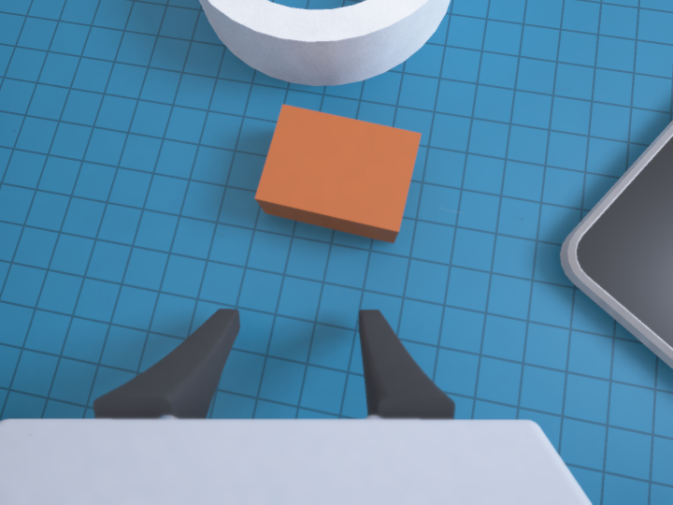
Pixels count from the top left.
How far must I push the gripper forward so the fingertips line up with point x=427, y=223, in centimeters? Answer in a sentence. The fingertips would draw level with point x=427, y=223 after a forward move of 2.0 cm.
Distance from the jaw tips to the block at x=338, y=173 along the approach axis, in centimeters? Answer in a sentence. In the pointing direction, the distance still to close between the jaws and the block at x=338, y=173 is 1.3 cm.
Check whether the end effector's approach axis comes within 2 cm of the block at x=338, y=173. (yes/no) no
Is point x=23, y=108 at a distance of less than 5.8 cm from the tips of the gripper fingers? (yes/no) no
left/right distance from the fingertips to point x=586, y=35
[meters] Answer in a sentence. With respect to the gripper tips, the lateral displacement of point x=586, y=35 is 0.103 m right.
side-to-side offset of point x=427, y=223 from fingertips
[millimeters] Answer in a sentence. Centering the tool tip on point x=427, y=223 calls for a sideways translation of 42 mm right.
